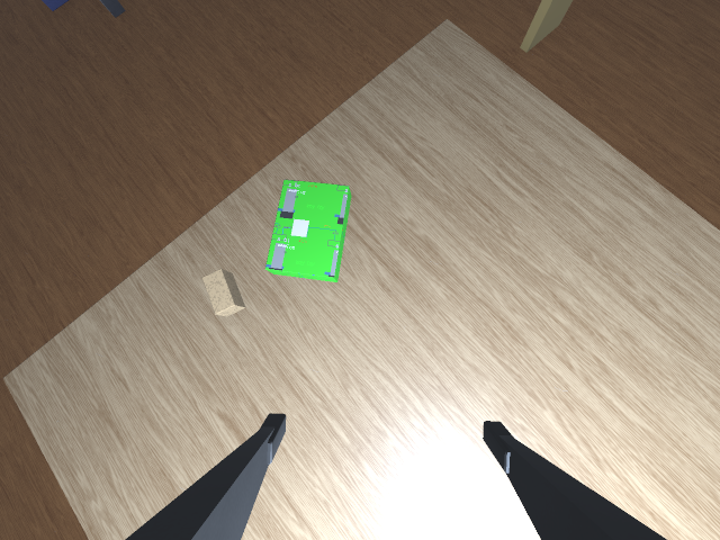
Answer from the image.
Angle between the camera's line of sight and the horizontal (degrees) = 77
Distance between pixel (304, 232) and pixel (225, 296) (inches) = 5.9
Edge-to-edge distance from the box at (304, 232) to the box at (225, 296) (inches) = 2.4
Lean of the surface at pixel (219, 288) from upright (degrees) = 90
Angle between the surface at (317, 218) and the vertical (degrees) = 90
